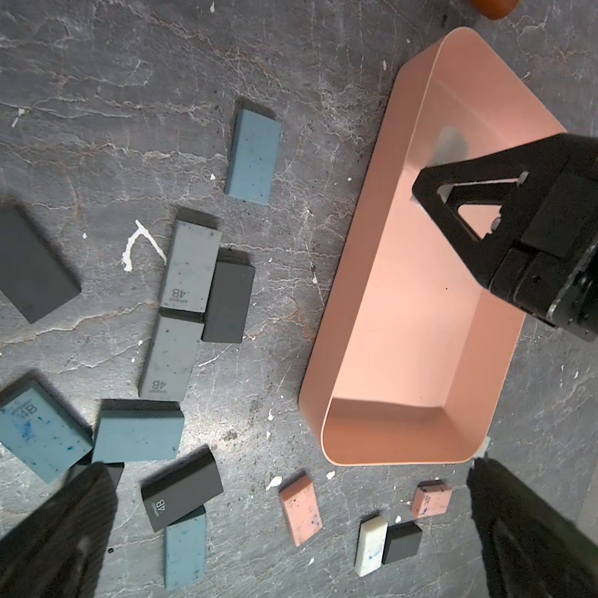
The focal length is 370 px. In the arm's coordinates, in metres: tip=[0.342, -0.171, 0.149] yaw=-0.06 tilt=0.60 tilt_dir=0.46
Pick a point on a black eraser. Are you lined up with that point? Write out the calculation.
Black eraser: pixel (2, 242)
Going straight down, the gripper lands at: (178, 341)
Offset right in the picture ≈ -0.070 m
Offset up in the picture ≈ 0.054 m
Picture right, in the arm's axes = (cos(yaw), sin(yaw)) = (cos(-0.06), sin(-0.06)) = (0.998, -0.060)
Picture up, in the arm's axes = (-sin(yaw), cos(yaw)) = (0.060, 0.998)
Move = offset right · picture right + offset up · picture up = -0.070 · (0.998, -0.060) + 0.054 · (0.060, 0.998) = (-0.067, 0.058) m
Goal = tip + move = (0.342, -0.171) + (-0.067, 0.058) = (0.275, -0.113) m
Length of the move = √((-0.067)² + 0.058²) = 0.089 m
Lined up (within 0.02 m)? 0.089 ≥ 0.02, so no
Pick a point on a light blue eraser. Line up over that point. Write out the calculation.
Light blue eraser: pixel (28, 421)
Going straight down, the gripper lands at: (178, 341)
Offset right in the picture ≈ -0.071 m
Offset up in the picture ≈ -0.024 m
Picture right, in the arm's axes = (cos(yaw), sin(yaw)) = (cos(-0.06), sin(-0.06)) = (0.998, -0.060)
Picture up, in the arm's axes = (-sin(yaw), cos(yaw)) = (0.060, 0.998)
Move = offset right · picture right + offset up · picture up = -0.071 · (0.998, -0.060) + (-0.024) · (0.060, 0.998) = (-0.072, -0.020) m
Goal = tip + move = (0.342, -0.171) + (-0.072, -0.020) = (0.270, -0.191) m
Length of the move = √((-0.072)² + (-0.020)²) = 0.075 m
Already lined up (within 0.02 m)? 0.075 ≥ 0.02, so no
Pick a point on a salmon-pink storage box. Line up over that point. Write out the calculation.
Salmon-pink storage box: pixel (416, 337)
Going straight down, the gripper lands at: (178, 341)
Offset right in the picture ≈ 0.193 m
Offset up in the picture ≈ -0.033 m
Picture right, in the arm's axes = (cos(yaw), sin(yaw)) = (cos(-0.06), sin(-0.06)) = (0.998, -0.060)
Picture up, in the arm's axes = (-sin(yaw), cos(yaw)) = (0.060, 0.998)
Move = offset right · picture right + offset up · picture up = 0.193 · (0.998, -0.060) + (-0.033) · (0.060, 0.998) = (0.191, -0.045) m
Goal = tip + move = (0.342, -0.171) + (0.191, -0.045) = (0.533, -0.216) m
Length of the move = √(0.191² + (-0.045)²) = 0.196 m
Already lined up (within 0.02 m)? 0.196 ≥ 0.02, so no
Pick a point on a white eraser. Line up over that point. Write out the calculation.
White eraser: pixel (373, 528)
Going straight down, the gripper lands at: (178, 341)
Offset right in the picture ≈ 0.154 m
Offset up in the picture ≈ -0.188 m
Picture right, in the arm's axes = (cos(yaw), sin(yaw)) = (cos(-0.06), sin(-0.06)) = (0.998, -0.060)
Picture up, in the arm's axes = (-sin(yaw), cos(yaw)) = (0.060, 0.998)
Move = offset right · picture right + offset up · picture up = 0.154 · (0.998, -0.060) + (-0.188) · (0.060, 0.998) = (0.142, -0.197) m
Goal = tip + move = (0.342, -0.171) + (0.142, -0.197) = (0.484, -0.368) m
Length of the move = √(0.142² + (-0.197)²) = 0.243 m
Already lined up (within 0.02 m)? 0.243 ≥ 0.02, so no
